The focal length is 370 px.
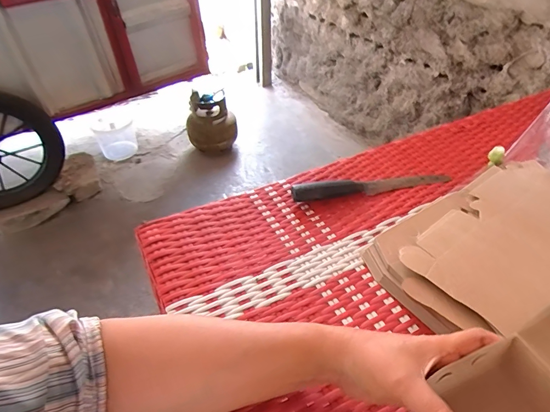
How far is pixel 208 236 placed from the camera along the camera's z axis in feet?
1.591

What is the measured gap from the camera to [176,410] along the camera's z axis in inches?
11.84

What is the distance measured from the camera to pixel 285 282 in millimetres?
436

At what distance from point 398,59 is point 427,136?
116.2 cm

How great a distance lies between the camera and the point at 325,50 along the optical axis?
2.050m

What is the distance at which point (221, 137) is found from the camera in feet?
6.011

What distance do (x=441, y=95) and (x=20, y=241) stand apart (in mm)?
1742

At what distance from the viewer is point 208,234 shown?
0.488 meters

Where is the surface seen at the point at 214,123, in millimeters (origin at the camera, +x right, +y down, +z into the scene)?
(-287, -393, 1763)

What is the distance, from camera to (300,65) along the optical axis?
2.272m

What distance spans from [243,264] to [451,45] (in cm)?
134.4

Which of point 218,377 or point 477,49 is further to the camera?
point 477,49

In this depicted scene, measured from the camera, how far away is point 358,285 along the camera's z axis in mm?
436

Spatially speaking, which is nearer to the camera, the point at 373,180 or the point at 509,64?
the point at 373,180

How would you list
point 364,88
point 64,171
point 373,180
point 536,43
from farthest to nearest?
point 364,88
point 64,171
point 536,43
point 373,180

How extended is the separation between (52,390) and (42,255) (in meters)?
1.335

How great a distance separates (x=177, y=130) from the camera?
2125mm

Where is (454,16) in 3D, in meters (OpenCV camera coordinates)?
(0.637, -0.673, 1.315)

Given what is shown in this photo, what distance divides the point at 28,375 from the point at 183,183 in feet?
5.277

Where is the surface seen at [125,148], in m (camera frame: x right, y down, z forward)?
(-0.786, -0.305, 1.952)

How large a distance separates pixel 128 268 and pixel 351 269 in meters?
1.119

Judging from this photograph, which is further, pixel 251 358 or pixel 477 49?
pixel 477 49

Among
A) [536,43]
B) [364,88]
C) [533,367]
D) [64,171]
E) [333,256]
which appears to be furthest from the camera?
[364,88]
